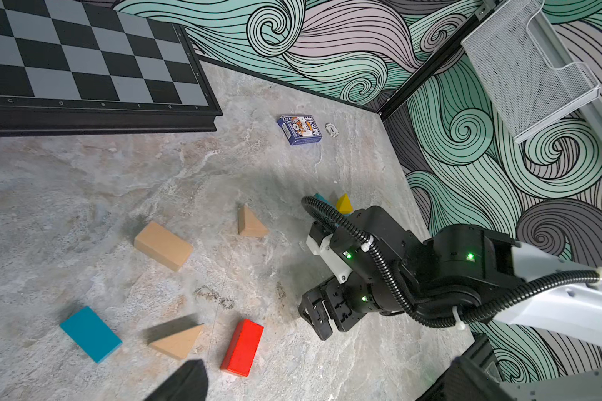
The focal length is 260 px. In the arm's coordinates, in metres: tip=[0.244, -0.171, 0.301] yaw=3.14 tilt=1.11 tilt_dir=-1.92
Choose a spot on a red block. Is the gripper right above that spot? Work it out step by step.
Red block: at (246, 337)
Spot straight below the gripper: (184, 381)
Offset right in the picture ≈ 0.057 m
Offset up in the picture ≈ 0.046 m
Picture right, in the arm's axes = (cos(yaw), sin(yaw)) = (cos(3.14), sin(3.14)) = (-1.000, 0.002)
Picture up, in the arm's axes = (-sin(yaw), cos(yaw)) = (-0.002, -1.000)
Move = offset right × picture right + offset up × picture up = 0.057 × (-1.000, 0.002) + 0.046 × (-0.002, -1.000) = (-0.057, -0.046) m
Goal = tip + move = (0.244, -0.171) + (-0.057, -0.046) = (0.187, -0.217) m
Distance to move = √((-0.057)² + (-0.046)²) = 0.073 m
Lined up (within 0.02 m)? 0.073 ≥ 0.02, so no
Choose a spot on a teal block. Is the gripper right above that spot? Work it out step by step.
Teal block: at (84, 327)
Spot straight below the gripper: (184, 381)
Offset right in the picture ≈ -0.106 m
Offset up in the picture ≈ 0.042 m
Picture right, in the arm's axes = (cos(yaw), sin(yaw)) = (cos(3.14), sin(3.14)) = (-1.000, 0.002)
Picture up, in the arm's axes = (-sin(yaw), cos(yaw)) = (-0.002, -1.000)
Move = offset right × picture right + offset up × picture up = -0.106 × (-1.000, 0.002) + 0.042 × (-0.002, -1.000) = (0.106, -0.042) m
Goal = tip + move = (0.244, -0.171) + (0.106, -0.042) = (0.350, -0.213) m
Distance to move = √(0.106² + (-0.042)²) = 0.114 m
Lined up (within 0.02 m)? 0.114 ≥ 0.02, so no
